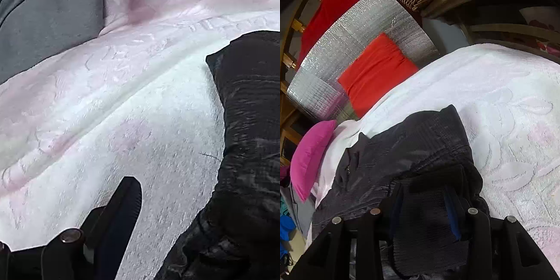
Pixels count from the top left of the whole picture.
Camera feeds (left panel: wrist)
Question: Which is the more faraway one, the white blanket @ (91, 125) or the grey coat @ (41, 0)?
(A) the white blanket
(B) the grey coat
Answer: (B)

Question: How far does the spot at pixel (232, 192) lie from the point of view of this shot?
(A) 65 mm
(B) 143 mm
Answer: (B)

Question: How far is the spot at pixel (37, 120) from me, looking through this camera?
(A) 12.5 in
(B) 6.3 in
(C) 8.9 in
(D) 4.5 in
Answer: (A)

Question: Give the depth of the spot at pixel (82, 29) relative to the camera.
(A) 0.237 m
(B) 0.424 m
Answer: (B)

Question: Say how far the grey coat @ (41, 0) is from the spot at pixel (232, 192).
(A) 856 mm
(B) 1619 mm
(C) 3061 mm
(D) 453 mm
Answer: (D)

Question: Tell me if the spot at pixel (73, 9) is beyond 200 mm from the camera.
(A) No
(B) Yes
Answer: (B)

